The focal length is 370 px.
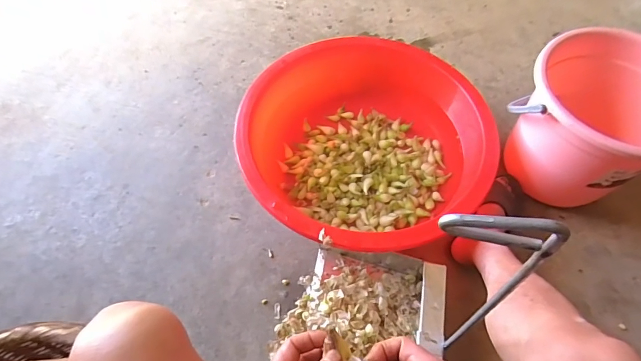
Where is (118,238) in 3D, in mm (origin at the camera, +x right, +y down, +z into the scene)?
(-452, 130, 834)

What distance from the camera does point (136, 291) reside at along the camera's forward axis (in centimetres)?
77.1

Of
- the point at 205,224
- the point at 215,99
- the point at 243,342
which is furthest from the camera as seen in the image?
the point at 215,99

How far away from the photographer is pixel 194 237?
2.749ft

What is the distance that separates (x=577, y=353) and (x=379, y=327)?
0.40 m

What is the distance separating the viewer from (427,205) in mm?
851

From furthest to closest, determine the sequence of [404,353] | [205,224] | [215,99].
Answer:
[215,99], [205,224], [404,353]

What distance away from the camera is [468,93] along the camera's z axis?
873 millimetres

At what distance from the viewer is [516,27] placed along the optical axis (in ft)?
4.13

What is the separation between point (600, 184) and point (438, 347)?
479 millimetres

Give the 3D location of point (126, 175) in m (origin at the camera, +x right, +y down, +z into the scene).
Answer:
(-0.474, -0.012, 0.910)

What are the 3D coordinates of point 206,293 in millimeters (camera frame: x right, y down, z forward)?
(-240, 238, 786)

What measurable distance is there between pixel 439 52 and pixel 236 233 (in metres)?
0.82

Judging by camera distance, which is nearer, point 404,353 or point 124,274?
point 404,353

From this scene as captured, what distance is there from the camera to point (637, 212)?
0.93 meters

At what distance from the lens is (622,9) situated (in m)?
1.31

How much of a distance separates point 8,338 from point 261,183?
43.5 cm

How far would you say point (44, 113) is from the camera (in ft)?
3.24

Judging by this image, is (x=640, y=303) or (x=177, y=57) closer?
(x=640, y=303)

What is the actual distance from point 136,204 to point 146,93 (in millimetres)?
348

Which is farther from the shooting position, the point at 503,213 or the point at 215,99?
the point at 215,99

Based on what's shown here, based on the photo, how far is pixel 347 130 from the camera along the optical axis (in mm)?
945

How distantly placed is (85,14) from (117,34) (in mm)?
169
